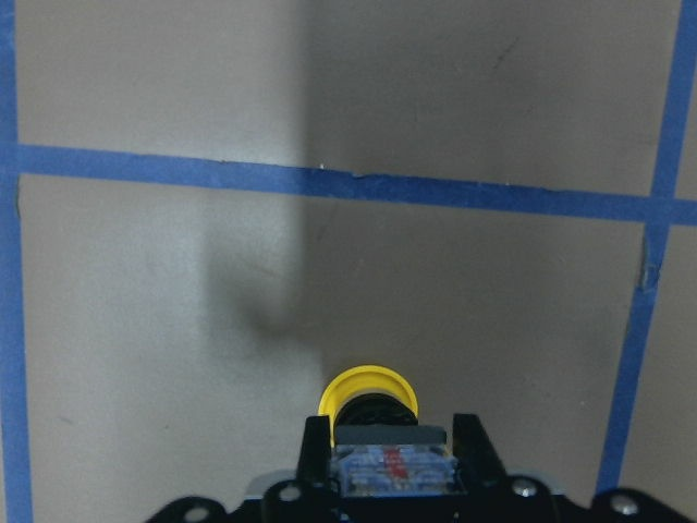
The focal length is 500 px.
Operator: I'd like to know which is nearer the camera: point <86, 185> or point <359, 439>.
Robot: Of point <359, 439> and point <86, 185>, the one nearer the lens is point <359, 439>.
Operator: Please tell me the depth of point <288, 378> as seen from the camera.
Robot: The camera sees point <288, 378> at a depth of 199 millimetres.
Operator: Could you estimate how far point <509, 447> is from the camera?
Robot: The distance from the camera to point <509, 447> is 213 millimetres.
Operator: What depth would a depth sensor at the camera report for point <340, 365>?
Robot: Seen from the camera, point <340, 365> lies at a depth of 200 millimetres.
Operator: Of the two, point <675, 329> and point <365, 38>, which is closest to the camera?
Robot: Between point <675, 329> and point <365, 38>, the lens is nearest to point <365, 38>.
